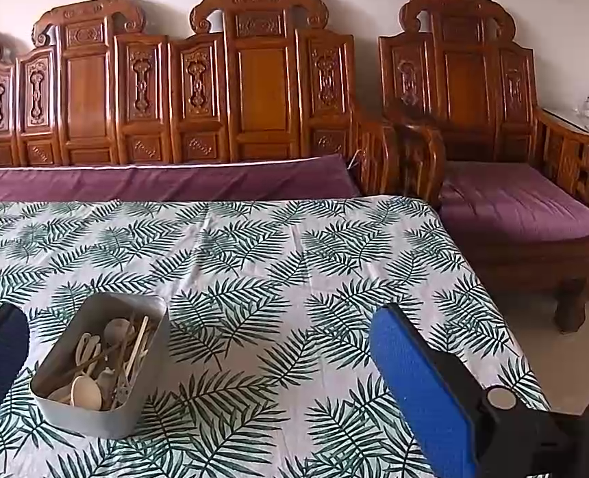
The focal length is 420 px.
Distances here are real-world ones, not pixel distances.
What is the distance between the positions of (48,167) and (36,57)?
491 mm

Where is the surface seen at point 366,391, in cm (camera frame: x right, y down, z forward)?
(9.4, 18.5, 49.0)

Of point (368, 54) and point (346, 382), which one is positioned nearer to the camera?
point (346, 382)

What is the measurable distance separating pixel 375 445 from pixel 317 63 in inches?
53.28

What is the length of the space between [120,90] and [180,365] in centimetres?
131.0

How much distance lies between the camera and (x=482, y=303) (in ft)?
2.084

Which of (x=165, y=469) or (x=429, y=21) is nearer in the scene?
(x=165, y=469)

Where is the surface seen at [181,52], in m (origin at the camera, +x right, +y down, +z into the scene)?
(-0.408, -0.704, 1.437)

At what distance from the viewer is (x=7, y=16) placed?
52.60 inches

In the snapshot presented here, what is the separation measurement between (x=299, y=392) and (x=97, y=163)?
1399mm

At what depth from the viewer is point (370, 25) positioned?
1.464 meters

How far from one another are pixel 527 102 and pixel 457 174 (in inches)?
21.43

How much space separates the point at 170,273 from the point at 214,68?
1031 mm

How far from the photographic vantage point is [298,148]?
1546 mm

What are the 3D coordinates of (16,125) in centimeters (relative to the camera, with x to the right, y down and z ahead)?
(-117.7, -47.6, 147.2)

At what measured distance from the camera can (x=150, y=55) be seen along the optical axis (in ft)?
4.696

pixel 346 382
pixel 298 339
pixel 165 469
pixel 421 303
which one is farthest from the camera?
pixel 421 303

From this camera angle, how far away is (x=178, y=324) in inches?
22.96

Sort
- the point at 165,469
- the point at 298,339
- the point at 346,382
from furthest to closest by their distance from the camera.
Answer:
the point at 298,339 → the point at 346,382 → the point at 165,469

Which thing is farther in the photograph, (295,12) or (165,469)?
(295,12)

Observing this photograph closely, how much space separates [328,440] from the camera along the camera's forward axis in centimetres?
42.7

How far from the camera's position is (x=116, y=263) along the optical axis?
713mm

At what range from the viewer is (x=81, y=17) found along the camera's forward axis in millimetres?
1354
